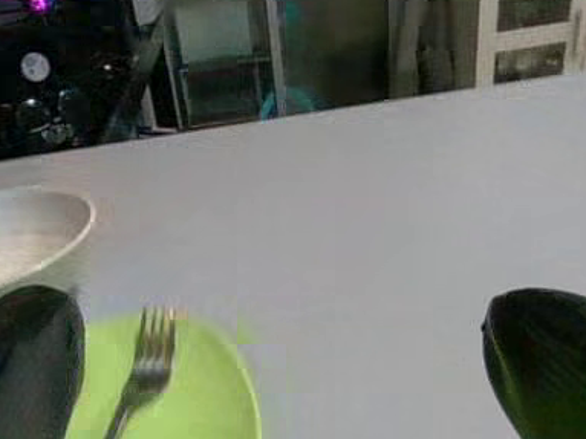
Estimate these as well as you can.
Distance of the spot at pixel x=579, y=412 from the lens in cm? A rough figure will do. Leave out the unit.
8
Tell me which of the spot at pixel x=360, y=399 and the spot at pixel x=8, y=106 sits nearer to the lens.
spot at pixel x=360, y=399
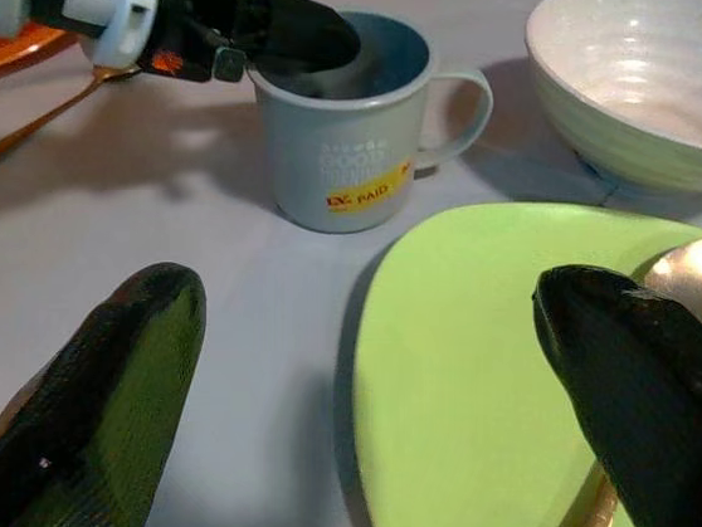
Distance of the spot at pixel x=620, y=454 from the lens in cm? A rough figure will do. Leave out the unit.
8
Tell me which of the spot at pixel x=291, y=225 and the spot at pixel x=316, y=40 sits nearer to the lens.
spot at pixel x=316, y=40
